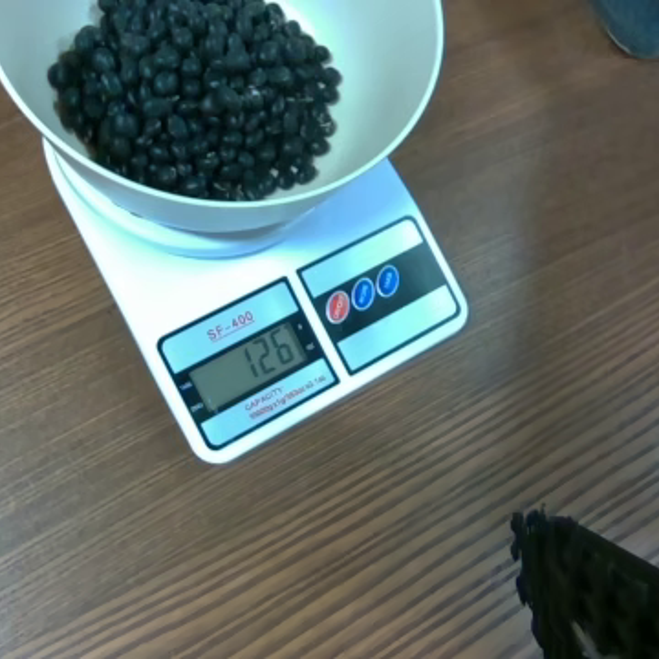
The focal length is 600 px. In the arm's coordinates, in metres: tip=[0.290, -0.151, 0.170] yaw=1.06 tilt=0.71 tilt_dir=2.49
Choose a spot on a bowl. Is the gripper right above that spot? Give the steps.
Bowl: at (379, 35)
Going straight down, the gripper lands at: (207, 500)
Gap right in the picture ≈ 0.065 m
Gap up in the picture ≈ 0.197 m
Picture right, in the arm's axes = (cos(yaw), sin(yaw)) = (cos(1.06), sin(1.06)) = (0.489, 0.872)
Picture up, in the arm's axes = (-sin(yaw), cos(yaw)) = (-0.872, 0.489)
Move = gap right · picture right + gap up · picture up = 0.065 · (0.489, 0.872) + 0.197 · (-0.872, 0.489) = (-0.140, 0.153) m
Target = tip + move = (0.290, -0.151) + (-0.140, 0.153) = (0.150, 0.002) m
Length of the move = √((-0.140)² + 0.153²) = 0.207 m
Lined up (within 0.02 m)? 0.207 ≥ 0.02, so no
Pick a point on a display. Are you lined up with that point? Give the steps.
Display: at (270, 354)
Going straight down, the gripper lands at: (207, 500)
Gap right in the picture ≈ 0.026 m
Gap up in the picture ≈ 0.065 m
Picture right, in the arm's axes = (cos(yaw), sin(yaw)) = (cos(1.06), sin(1.06)) = (0.489, 0.872)
Picture up, in the arm's axes = (-sin(yaw), cos(yaw)) = (-0.872, 0.489)
Move = gap right · picture right + gap up · picture up = 0.026 · (0.489, 0.872) + 0.065 · (-0.872, 0.489) = (-0.044, 0.054) m
Target = tip + move = (0.290, -0.151) + (-0.044, 0.054) = (0.246, -0.097) m
Length of the move = √((-0.044)² + 0.054²) = 0.070 m
Lined up (within 0.02 m)? 0.070 ≥ 0.02, so no
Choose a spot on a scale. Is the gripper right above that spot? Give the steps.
Scale: at (279, 313)
Going straight down, the gripper lands at: (207, 500)
Gap right in the picture ≈ 0.029 m
Gap up in the picture ≈ 0.084 m
Picture right, in the arm's axes = (cos(yaw), sin(yaw)) = (cos(1.06), sin(1.06)) = (0.489, 0.872)
Picture up, in the arm's axes = (-sin(yaw), cos(yaw)) = (-0.872, 0.489)
Move = gap right · picture right + gap up · picture up = 0.029 · (0.489, 0.872) + 0.084 · (-0.872, 0.489) = (-0.059, 0.066) m
Target = tip + move = (0.290, -0.151) + (-0.059, 0.066) = (0.231, -0.085) m
Length of the move = √((-0.059)² + 0.066²) = 0.089 m
Lined up (within 0.02 m)? 0.089 ≥ 0.02, so no
